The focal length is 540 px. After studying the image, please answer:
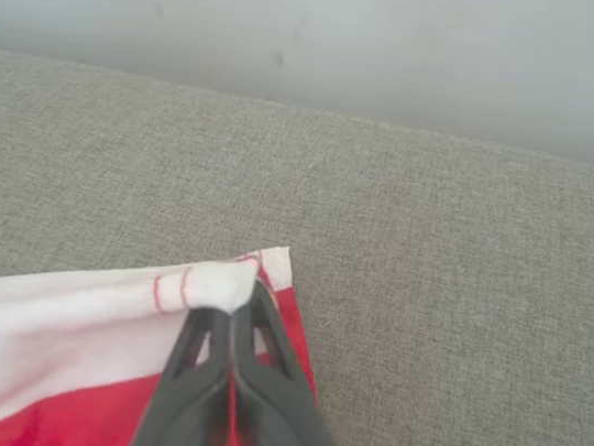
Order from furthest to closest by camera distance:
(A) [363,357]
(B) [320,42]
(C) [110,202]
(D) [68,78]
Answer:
(B) [320,42] > (D) [68,78] > (C) [110,202] > (A) [363,357]

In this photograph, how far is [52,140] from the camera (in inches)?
9.93

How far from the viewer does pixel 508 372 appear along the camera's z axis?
17.9 centimetres

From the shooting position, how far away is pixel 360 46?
361 mm

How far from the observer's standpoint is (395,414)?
0.555 ft

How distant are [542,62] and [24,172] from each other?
0.290m

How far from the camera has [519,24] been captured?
12.59 inches

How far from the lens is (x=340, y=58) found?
0.372 metres

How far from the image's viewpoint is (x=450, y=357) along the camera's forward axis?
0.182 m

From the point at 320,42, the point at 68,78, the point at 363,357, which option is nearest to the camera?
the point at 363,357

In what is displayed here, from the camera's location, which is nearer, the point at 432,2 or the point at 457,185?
the point at 457,185

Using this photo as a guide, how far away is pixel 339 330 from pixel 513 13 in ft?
0.733

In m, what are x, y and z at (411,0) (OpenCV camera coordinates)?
(0.064, -0.126, 0.327)

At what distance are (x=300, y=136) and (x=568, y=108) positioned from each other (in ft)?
0.633

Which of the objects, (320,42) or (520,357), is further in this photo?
(320,42)

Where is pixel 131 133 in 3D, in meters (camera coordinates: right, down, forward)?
(-0.079, -0.042, 0.256)

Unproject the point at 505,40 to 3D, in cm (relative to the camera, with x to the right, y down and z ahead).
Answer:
(11.8, -10.4, 33.0)

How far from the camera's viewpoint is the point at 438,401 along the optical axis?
17.2 centimetres

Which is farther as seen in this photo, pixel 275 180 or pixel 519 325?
pixel 275 180

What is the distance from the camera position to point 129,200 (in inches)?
8.95

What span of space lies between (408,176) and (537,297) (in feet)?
0.242

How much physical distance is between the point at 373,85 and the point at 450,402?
0.257 metres

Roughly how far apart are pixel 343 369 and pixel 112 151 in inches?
5.81
